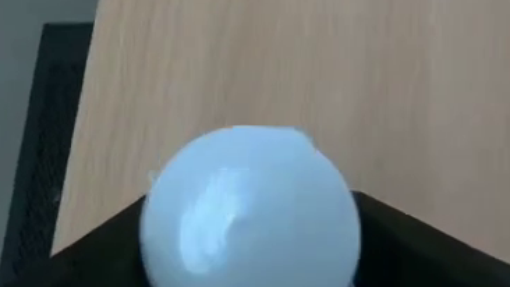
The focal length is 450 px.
<question>What distance is the white bottle from the camera at?</question>
<answer>Around 7.6cm.</answer>
<question>side-to-side offset of the white bottle from fingertips</question>
<answer>Left: 0.3cm.</answer>
